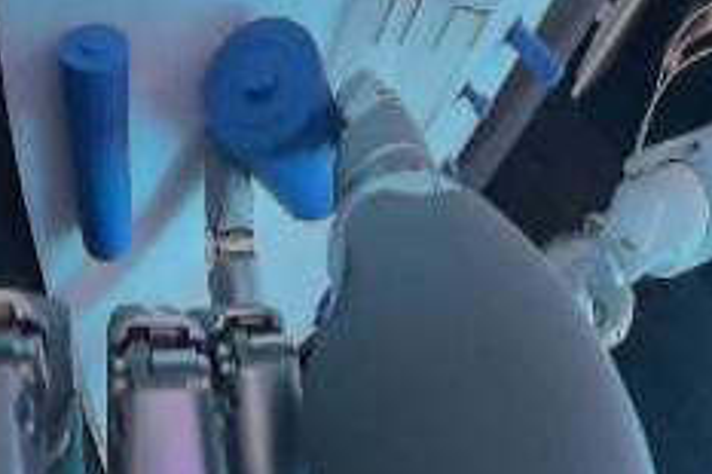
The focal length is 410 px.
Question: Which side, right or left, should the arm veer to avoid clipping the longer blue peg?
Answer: Right

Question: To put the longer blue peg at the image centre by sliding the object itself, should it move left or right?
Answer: Right

